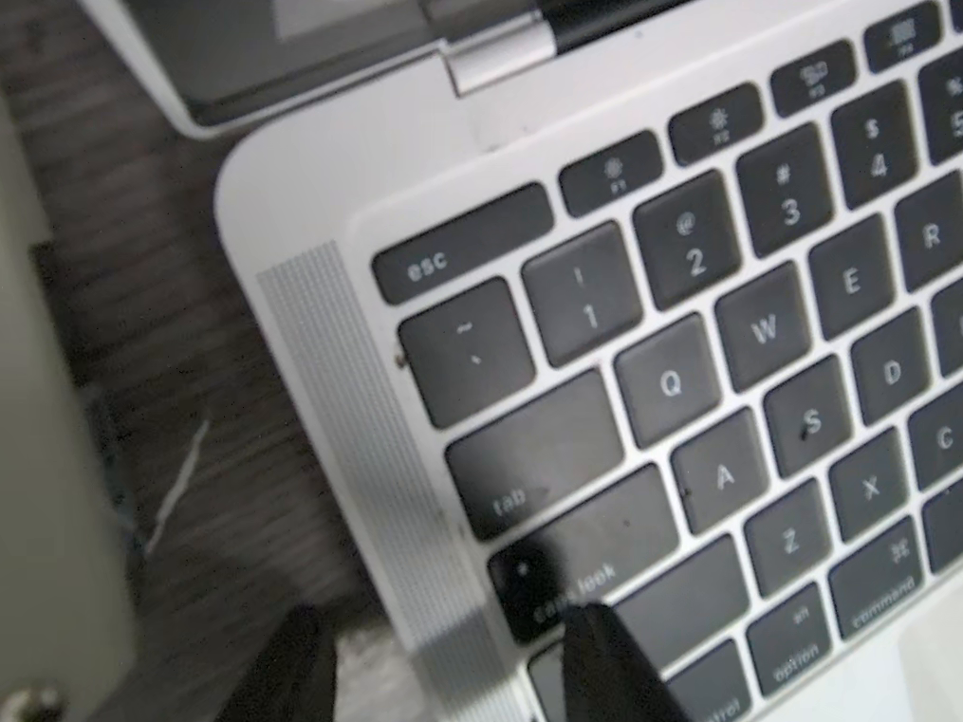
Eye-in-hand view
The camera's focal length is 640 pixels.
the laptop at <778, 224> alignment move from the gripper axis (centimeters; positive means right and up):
+5.5, +5.0
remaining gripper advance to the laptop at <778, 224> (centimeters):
3.4
